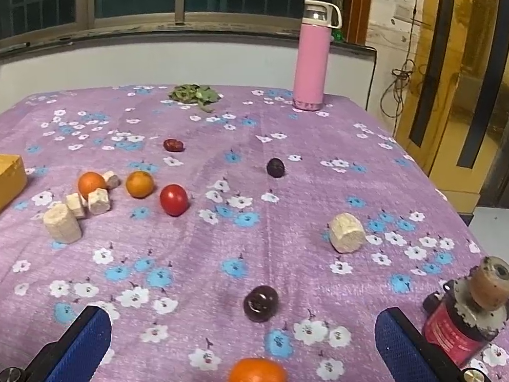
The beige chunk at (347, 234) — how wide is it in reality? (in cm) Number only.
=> 3.2
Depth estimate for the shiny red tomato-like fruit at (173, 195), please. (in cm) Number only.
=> 30.9
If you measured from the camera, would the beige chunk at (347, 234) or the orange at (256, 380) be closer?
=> orange
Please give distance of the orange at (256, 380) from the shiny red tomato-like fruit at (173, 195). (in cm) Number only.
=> 20.2
